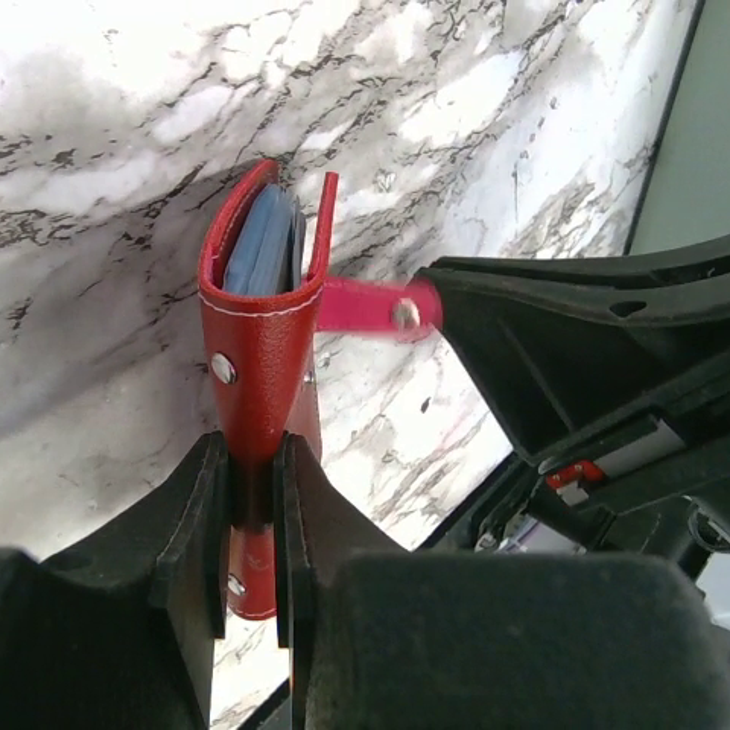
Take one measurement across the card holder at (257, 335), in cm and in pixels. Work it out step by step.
Actual span ≈ 12.4 cm
Edges: (243, 616), (271, 161)
Span in the image = √((271 - 243)² + (616 - 161)²) = 456 px
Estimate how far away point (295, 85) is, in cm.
16.2
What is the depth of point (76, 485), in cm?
17.0
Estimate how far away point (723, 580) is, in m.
0.408
